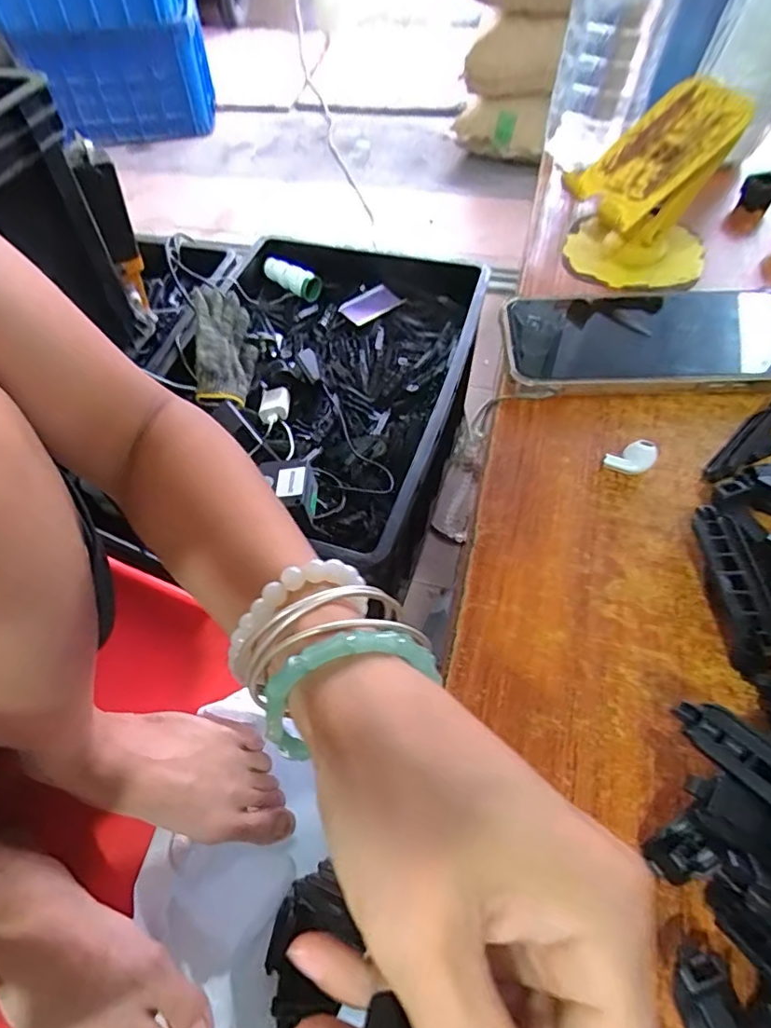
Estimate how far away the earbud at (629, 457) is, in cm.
28.2
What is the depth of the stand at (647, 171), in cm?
35.1
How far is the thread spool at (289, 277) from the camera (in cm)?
96.5
